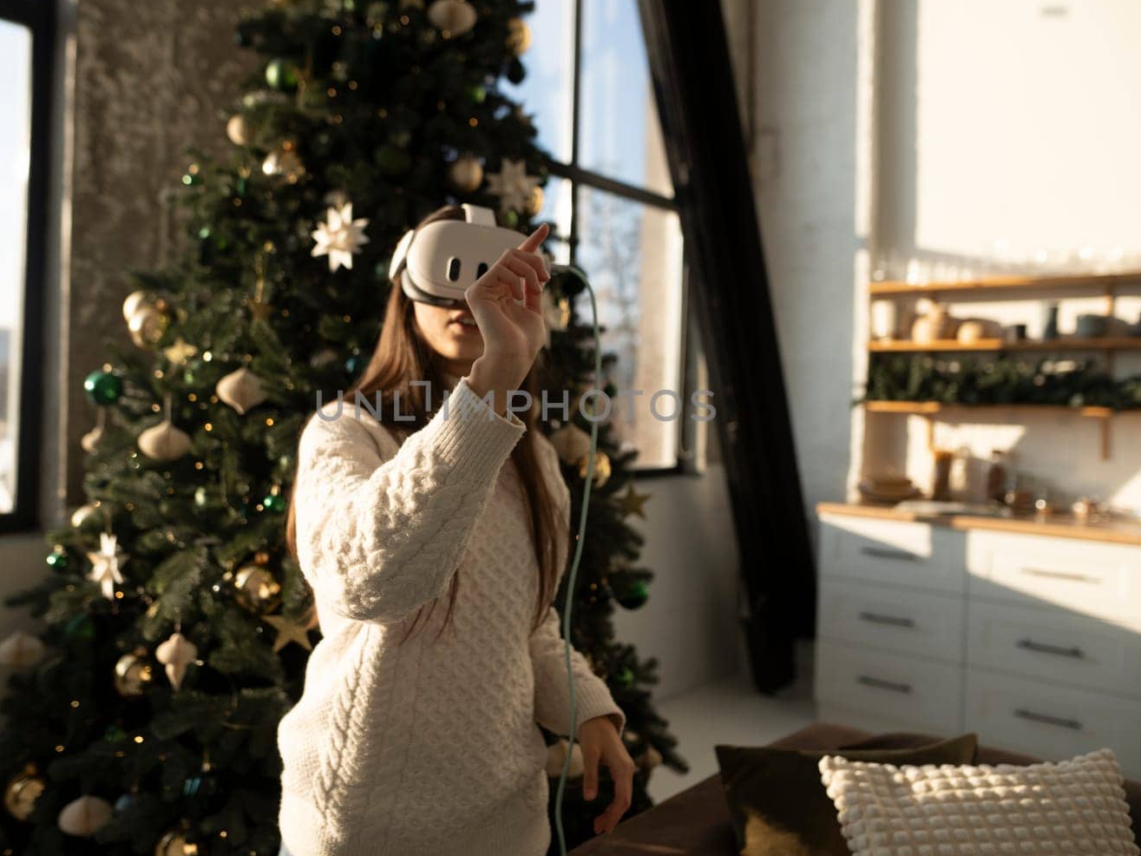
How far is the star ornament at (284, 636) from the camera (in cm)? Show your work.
Endpoints: (267, 623), (311, 623)
True size ≈ 7.5 cm
Size in pixels = 311 - 267 = 44 px
Focal length ≈ 950 px
Depth = focal length * true size / size in pixels = 950 * 7.5 / 44 = 161.9 cm
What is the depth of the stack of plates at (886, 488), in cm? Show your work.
Endpoints: (858, 490), (920, 490)
True size ≈ 23.9 cm
Size in pixels = 920 - 858 = 62 px
Depth = focal length * true size / size in pixels = 950 * 23.9 / 62 = 366.2 cm
